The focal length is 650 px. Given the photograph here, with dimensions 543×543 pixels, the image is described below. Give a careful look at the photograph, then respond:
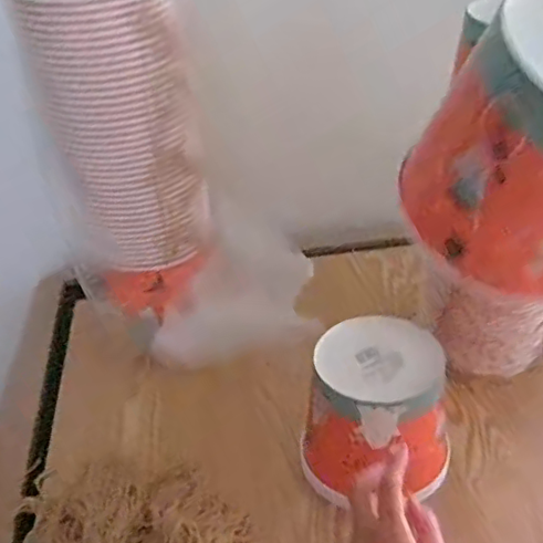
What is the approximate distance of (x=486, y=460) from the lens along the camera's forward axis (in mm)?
697

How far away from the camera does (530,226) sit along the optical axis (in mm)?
386

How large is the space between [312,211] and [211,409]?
0.34 meters

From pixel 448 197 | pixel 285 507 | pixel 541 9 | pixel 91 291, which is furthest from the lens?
pixel 91 291

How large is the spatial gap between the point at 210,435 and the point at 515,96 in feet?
1.78

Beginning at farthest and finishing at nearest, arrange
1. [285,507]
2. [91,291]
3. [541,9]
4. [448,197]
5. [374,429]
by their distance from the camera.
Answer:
[91,291] > [285,507] > [374,429] > [448,197] > [541,9]

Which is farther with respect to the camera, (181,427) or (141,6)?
(181,427)

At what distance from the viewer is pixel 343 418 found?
61.0 centimetres

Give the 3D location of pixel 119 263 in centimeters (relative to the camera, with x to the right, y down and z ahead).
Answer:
(-19.4, -0.7, 85.7)

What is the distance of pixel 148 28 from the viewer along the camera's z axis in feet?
2.27

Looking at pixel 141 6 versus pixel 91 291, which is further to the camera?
pixel 91 291

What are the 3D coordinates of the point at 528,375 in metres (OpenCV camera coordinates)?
(0.326, 0.132, 0.797)

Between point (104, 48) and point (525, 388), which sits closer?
point (104, 48)

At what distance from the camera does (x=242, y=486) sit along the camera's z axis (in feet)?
2.30

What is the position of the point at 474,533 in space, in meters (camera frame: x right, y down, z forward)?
(0.207, 0.266, 0.622)

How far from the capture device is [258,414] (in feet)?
2.58

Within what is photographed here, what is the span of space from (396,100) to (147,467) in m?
0.56

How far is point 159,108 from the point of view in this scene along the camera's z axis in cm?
73.4

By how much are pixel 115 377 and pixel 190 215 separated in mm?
224

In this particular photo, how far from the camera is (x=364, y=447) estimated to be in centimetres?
59.9

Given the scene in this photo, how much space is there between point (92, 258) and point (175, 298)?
12.5 centimetres

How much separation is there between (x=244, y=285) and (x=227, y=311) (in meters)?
0.06

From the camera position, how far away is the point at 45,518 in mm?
664
